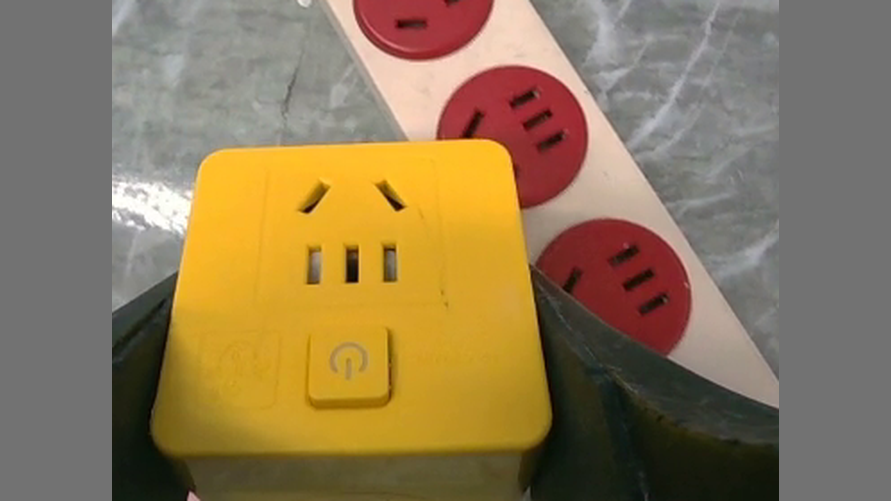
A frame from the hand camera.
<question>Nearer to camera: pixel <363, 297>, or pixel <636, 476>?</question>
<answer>Pixel <636, 476></answer>
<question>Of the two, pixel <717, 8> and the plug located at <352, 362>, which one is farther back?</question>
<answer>Pixel <717, 8></answer>
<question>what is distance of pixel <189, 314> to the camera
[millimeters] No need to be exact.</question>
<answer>111 millimeters</answer>
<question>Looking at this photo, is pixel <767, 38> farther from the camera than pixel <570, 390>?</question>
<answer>Yes</answer>
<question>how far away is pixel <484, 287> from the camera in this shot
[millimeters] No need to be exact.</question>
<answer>115 millimeters</answer>
